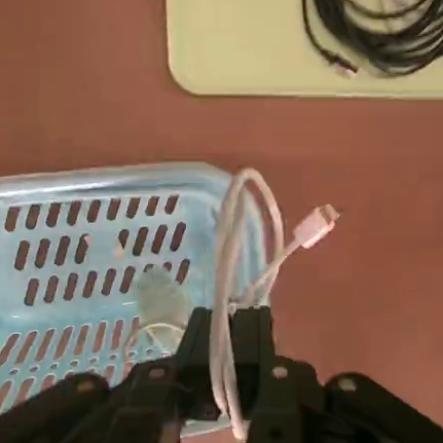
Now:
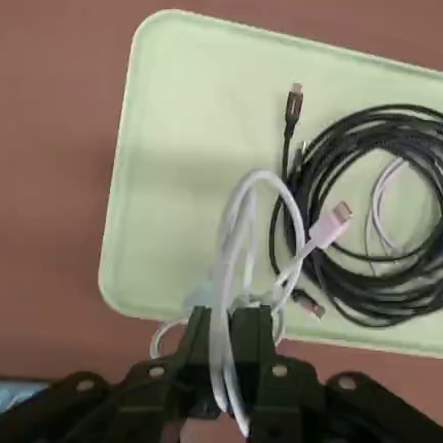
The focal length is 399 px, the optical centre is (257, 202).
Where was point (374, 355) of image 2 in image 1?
[400, 105]
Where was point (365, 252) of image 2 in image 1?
[382, 10]
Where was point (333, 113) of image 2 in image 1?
out of view
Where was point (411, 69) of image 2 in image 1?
out of view
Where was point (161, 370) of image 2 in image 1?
on the gripper
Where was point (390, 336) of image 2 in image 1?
[409, 84]
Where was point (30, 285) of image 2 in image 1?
[112, 79]
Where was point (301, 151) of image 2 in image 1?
out of view
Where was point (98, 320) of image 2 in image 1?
[173, 103]
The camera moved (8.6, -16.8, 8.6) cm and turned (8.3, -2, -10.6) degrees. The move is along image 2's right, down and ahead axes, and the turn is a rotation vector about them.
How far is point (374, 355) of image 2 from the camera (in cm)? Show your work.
Match in image 1: (400, 105)
Lens distortion: small
Corrected for the turn = (400, 105) rotated by (-8.3, 2, 10.6) degrees = (423, 192)
Shift in y = 192 - 355 = -163 px
Pixels from centre = 192 - 202 = -10 px
Depth = (focal length * move down - pixels from centre * move ahead) / shift = (399 * (-16.8) - (-10) * 8.6) / (-163) = (-6703.2 - (-86)) / (-163) = -6617.2 / (-163) = 40.6 cm
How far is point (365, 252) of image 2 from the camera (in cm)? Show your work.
Match in image 1: (382, 10)
Lens distortion: small
Corrected for the turn = (382, 10) rotated by (-8.3, 2, 10.6) degrees = (417, 101)
Shift in y = 101 - 252 = -151 px
Pixels from centre = 101 - 202 = -101 px
Depth = (focal length * move down - pixels from centre * move ahead) / shift = (399 * (-16.8) - (-101) * 8.6) / (-151) = (-6703.2 - (-868.6)) / (-151) = -5834.6 / (-151) = 38.6 cm
